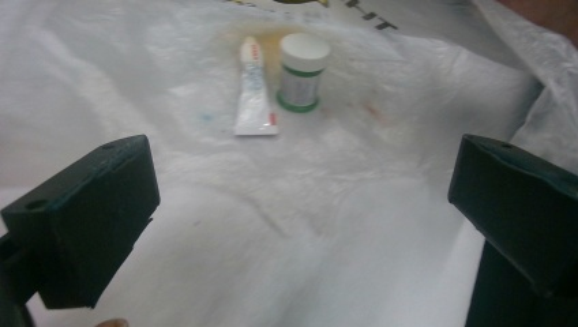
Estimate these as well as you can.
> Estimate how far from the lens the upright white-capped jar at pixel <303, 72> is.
About 23.5 centimetres from the camera.
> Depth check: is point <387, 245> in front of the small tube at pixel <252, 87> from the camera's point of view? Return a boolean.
True
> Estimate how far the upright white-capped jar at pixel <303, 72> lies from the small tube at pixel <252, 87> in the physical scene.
roughly 5.4 centimetres
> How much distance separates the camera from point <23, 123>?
Estimated at 21.8 centimetres.
